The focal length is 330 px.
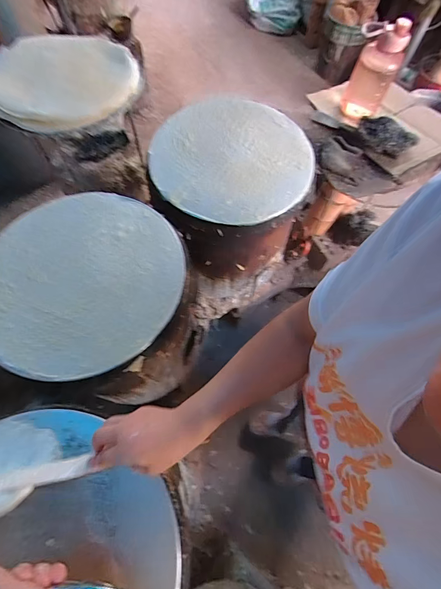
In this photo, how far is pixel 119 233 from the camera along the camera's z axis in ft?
2.06

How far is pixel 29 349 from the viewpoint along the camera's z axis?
53.0cm

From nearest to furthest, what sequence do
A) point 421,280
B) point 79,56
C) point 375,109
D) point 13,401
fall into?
point 421,280 < point 13,401 < point 79,56 < point 375,109

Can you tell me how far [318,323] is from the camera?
0.34 metres

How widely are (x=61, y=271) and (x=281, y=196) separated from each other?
47.1 cm

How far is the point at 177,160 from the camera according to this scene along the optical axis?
75.0cm

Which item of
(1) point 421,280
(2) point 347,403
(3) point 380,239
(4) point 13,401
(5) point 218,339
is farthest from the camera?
(5) point 218,339

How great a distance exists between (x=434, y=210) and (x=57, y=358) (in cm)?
53.1

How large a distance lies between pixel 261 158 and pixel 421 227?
1.961 feet

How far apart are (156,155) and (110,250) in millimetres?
294

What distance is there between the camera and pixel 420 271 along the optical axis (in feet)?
0.74

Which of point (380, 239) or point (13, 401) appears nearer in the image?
point (380, 239)

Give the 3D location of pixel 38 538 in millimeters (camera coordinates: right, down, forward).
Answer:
(-229, 307, 410)

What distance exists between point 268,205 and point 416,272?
513 mm

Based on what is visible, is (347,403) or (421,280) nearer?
(421,280)

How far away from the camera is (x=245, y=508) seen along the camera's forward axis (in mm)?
1191

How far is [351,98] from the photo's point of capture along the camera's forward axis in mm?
1008

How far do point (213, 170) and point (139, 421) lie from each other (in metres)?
0.55

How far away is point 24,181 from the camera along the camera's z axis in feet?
5.79

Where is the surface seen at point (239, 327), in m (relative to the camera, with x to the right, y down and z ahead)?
(0.087, 0.149, 1.479)

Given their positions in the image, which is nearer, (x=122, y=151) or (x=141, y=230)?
(x=141, y=230)

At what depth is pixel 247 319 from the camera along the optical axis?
147.7cm

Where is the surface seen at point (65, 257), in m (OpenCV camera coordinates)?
(-0.285, -0.068, 0.597)
